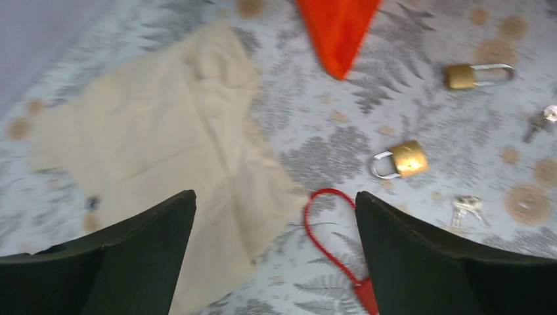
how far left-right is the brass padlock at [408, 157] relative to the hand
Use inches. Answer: right: 5.6 inches
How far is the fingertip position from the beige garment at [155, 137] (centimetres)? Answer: 21.6 centimetres
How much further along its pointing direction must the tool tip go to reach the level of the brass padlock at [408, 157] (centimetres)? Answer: 11.9 centimetres
